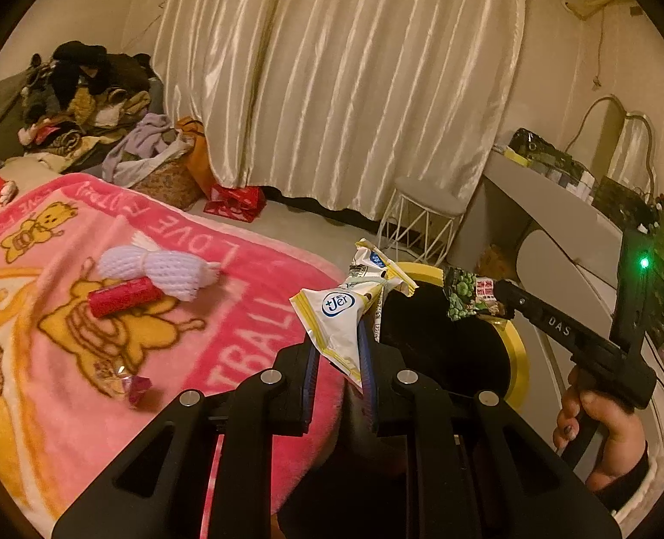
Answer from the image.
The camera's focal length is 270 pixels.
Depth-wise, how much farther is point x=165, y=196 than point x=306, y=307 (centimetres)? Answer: My estimate is 108.6 centimeters.
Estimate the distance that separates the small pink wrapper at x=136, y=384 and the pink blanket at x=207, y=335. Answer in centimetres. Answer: Straight line: 10.2 centimeters.
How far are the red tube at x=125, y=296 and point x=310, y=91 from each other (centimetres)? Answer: About 130.1 centimeters apart.
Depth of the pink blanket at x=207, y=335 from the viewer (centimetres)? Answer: 24.7 centimeters or so.
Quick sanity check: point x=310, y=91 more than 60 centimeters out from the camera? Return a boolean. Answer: true
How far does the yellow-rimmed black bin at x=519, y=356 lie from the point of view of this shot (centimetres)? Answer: Somewhere near 28.6 centimeters.
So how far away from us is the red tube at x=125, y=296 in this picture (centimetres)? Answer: Looks like 21.9 centimeters.
